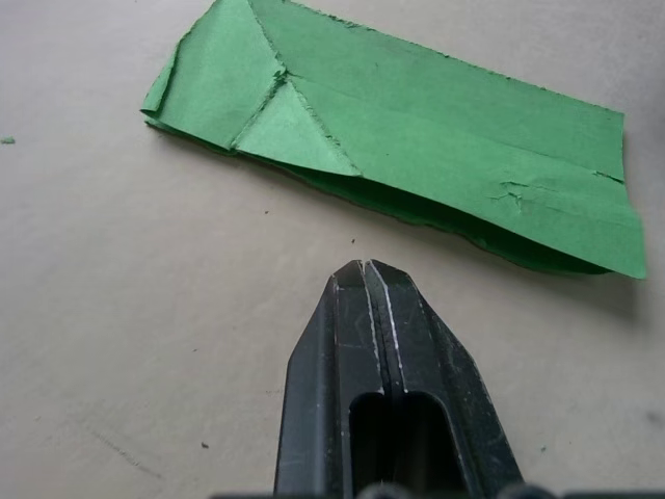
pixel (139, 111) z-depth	4.9 inches
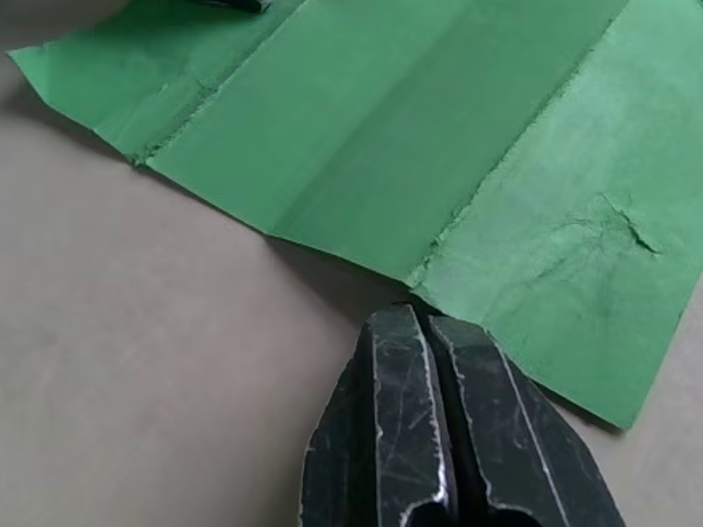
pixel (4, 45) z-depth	6.4 inches
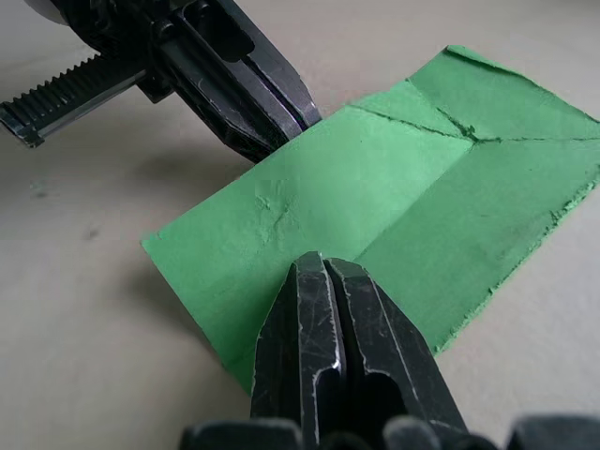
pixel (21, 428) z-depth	3.5 inches
